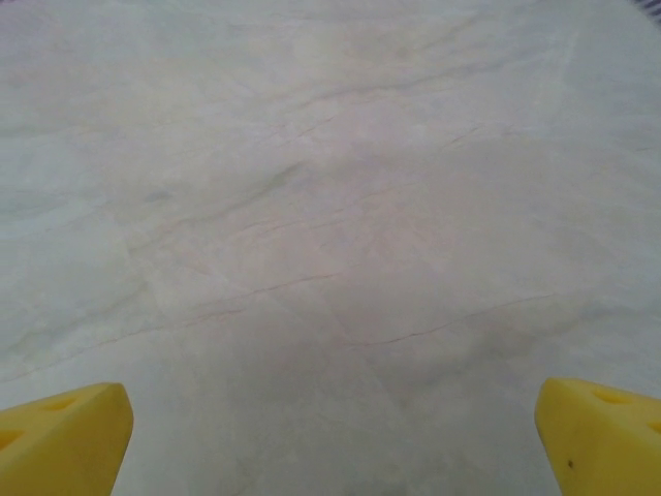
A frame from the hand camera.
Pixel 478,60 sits 25.7 centimeters from the camera.
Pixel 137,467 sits 13.8 centimeters from the camera.
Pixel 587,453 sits 7.7 centimeters from the camera.
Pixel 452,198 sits 19.5 centimeters from the camera.
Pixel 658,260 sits 16.9 centimeters from the camera.
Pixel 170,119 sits 24.4 centimeters from the camera.
